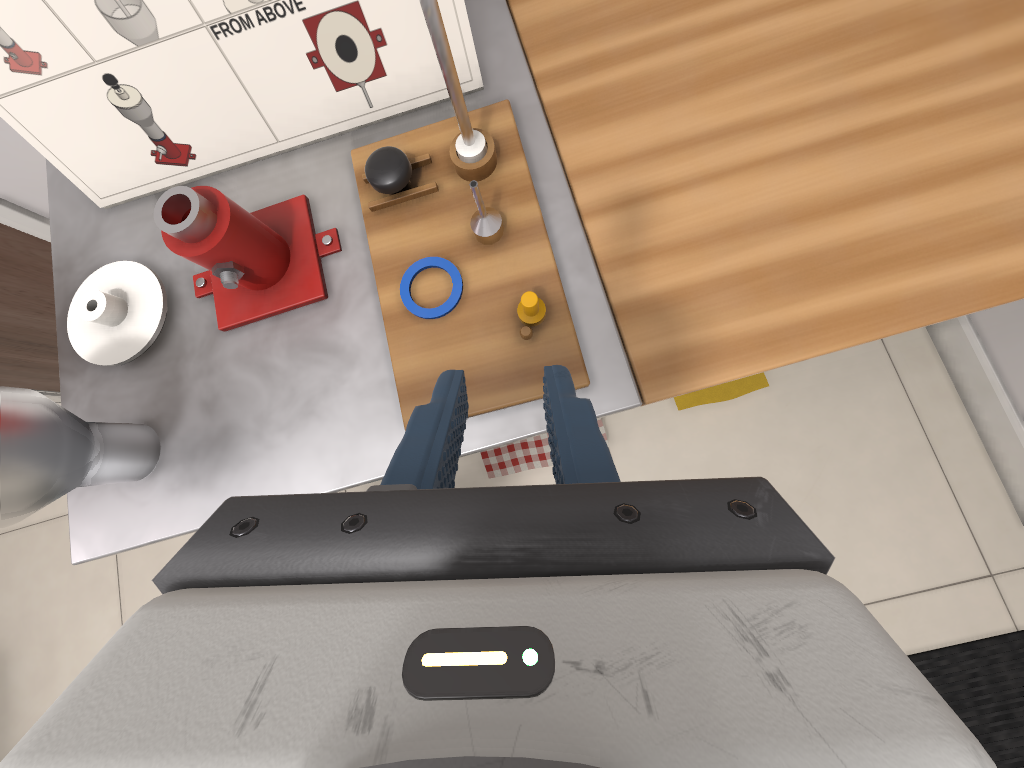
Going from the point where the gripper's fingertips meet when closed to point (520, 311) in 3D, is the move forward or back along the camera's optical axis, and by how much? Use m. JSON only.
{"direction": "forward", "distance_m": 0.143}

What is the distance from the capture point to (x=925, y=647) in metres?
0.96

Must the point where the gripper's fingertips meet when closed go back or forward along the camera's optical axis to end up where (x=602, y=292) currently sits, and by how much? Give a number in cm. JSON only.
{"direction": "forward", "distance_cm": 16.1}

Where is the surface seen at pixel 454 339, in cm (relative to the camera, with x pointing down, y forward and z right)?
(-3.8, 32.2, -4.9)

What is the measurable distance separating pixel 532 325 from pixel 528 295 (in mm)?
33

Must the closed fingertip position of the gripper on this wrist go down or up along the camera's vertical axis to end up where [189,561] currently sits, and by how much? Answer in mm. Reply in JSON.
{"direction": "down", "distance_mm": 29}

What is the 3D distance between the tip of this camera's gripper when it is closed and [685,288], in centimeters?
22.9

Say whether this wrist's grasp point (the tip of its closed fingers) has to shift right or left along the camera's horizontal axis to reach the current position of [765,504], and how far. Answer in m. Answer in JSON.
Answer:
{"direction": "right", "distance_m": 0.050}

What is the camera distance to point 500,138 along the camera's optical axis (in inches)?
13.56

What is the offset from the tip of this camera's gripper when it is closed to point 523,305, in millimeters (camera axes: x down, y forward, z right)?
(-61, 120, 12)

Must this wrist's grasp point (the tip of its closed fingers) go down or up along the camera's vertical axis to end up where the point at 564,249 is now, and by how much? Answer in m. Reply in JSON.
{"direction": "up", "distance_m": 0.121}

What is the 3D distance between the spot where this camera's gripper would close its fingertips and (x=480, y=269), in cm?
19.5

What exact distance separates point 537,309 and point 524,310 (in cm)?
1.0

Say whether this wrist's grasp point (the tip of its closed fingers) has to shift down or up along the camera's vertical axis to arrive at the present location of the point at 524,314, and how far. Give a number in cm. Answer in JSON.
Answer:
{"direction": "up", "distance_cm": 5.8}

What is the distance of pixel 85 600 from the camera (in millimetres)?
1252

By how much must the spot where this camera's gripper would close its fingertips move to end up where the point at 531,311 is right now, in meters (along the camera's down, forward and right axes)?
(-0.058, 0.128, 0.018)

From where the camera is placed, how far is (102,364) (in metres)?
0.36

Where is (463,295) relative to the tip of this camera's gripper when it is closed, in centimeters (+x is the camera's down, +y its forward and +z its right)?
(-7.9, 16.3, -3.9)

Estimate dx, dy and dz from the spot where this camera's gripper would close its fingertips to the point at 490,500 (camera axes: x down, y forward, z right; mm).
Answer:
(21, -91, -1)

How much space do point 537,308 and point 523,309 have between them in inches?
0.44
